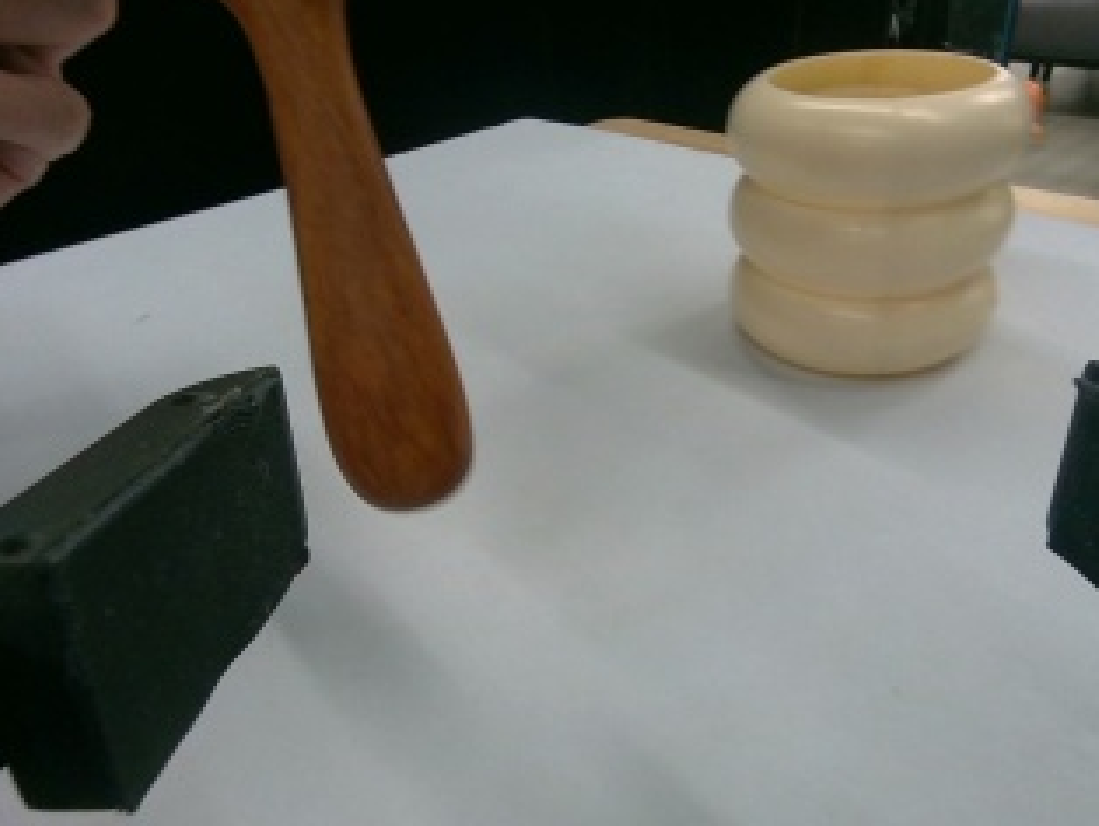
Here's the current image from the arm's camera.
- Let's figure out how wide the cream cup is. [inches] Number only.
= 4
- Which of these is closer to the viewer: the brush handle or the tabletop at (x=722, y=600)?
= brush handle
